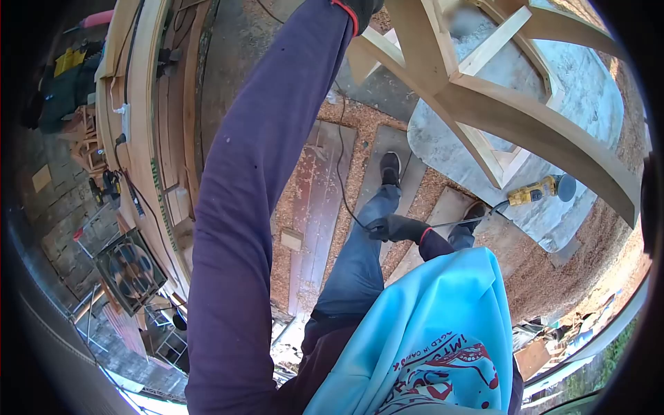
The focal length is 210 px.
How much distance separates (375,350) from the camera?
0.145 m

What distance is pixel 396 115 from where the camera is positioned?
0.936 m

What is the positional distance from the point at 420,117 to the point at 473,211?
68.7 centimetres

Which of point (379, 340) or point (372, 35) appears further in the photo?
point (372, 35)

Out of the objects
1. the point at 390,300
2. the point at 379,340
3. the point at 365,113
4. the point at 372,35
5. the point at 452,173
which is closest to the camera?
the point at 379,340

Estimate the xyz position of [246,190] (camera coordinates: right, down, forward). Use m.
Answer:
(-0.067, -0.011, 0.156)

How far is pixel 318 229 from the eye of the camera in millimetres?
1416

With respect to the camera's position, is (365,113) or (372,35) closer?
(372,35)

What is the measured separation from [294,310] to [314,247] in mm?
1105

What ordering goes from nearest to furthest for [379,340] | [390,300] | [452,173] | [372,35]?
[379,340] < [390,300] < [372,35] < [452,173]

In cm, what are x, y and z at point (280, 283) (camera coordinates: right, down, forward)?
(-51.4, 77.3, 193.2)

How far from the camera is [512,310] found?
1112 mm

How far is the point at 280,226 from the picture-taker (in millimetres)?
1505

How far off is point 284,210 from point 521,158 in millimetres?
1354

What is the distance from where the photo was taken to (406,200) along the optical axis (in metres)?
1.126

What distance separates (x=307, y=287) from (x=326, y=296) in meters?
1.369

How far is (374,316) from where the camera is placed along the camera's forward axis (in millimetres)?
169

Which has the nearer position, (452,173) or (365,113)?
(452,173)

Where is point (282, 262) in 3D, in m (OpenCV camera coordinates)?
(-0.445, 0.509, 1.775)

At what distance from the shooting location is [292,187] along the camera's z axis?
1325 mm

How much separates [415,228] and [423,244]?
4.5 centimetres

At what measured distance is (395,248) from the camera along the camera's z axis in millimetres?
1320

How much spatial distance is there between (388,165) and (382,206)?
302mm
